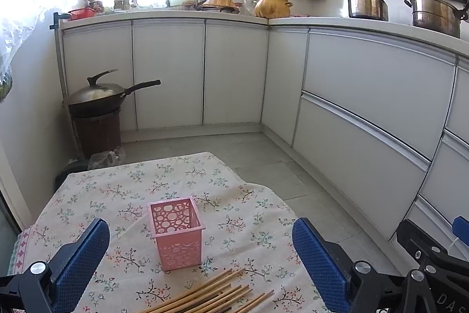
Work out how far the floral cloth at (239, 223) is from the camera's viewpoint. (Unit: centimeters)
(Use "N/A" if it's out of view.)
approximately 45.5 cm
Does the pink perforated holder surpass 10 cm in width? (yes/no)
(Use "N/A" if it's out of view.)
no
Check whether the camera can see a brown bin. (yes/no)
yes
